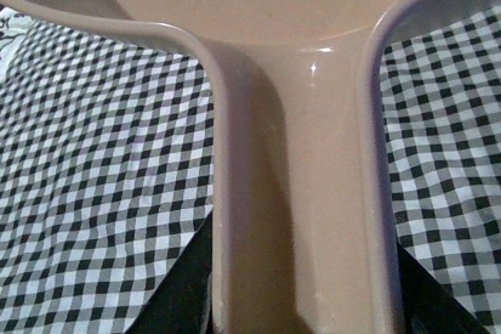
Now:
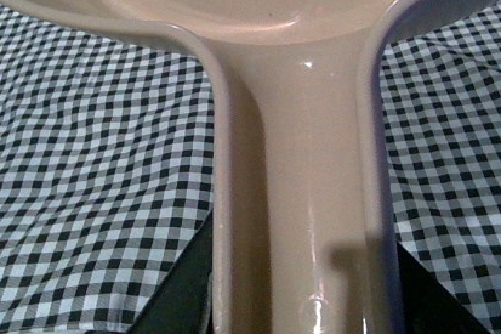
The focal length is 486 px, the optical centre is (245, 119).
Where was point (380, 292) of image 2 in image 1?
on the gripper
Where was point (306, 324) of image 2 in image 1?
moved
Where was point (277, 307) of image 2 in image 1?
moved
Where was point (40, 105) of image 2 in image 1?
[86, 224]
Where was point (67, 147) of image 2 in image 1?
[122, 302]
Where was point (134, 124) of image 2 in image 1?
hidden
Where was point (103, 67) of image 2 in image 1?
[164, 158]
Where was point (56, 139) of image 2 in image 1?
[107, 286]
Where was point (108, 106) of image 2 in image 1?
[174, 229]
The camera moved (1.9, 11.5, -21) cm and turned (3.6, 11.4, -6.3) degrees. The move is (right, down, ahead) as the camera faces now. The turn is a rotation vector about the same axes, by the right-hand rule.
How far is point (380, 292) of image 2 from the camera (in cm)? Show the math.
In image 1: it moves with the camera, so can't triangulate
Depth by eye: about 7.4 cm
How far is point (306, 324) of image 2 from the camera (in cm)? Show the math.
In image 1: it moved, so can't triangulate
Depth by eye: about 8.0 cm
